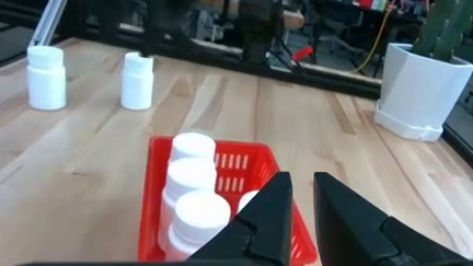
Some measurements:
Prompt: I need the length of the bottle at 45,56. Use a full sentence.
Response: Along its longest axis, the bottle at 45,56 measures 7.7 cm.

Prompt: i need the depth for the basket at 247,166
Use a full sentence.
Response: The basket at 247,166 appears at a camera distance of 35.9 cm.

